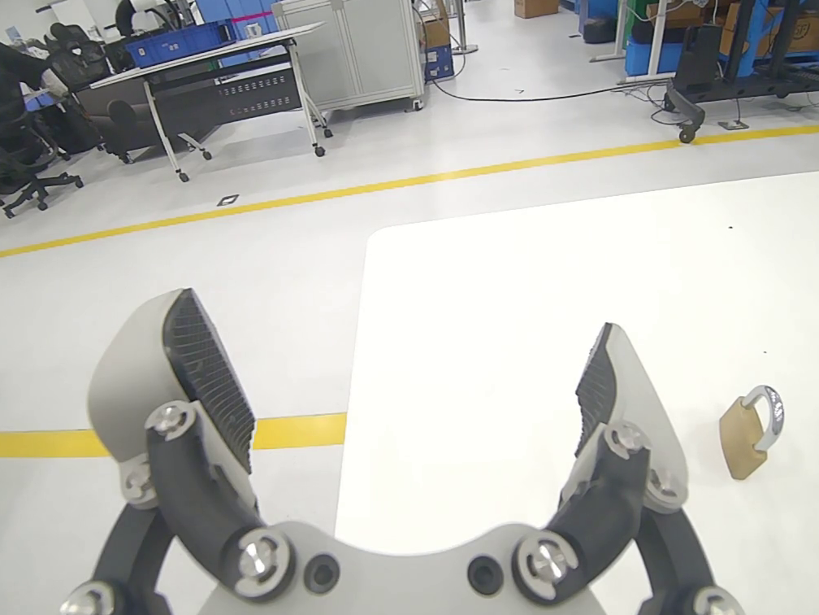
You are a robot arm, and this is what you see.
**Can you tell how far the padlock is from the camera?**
9.3 in.

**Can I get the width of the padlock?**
1.4 in.

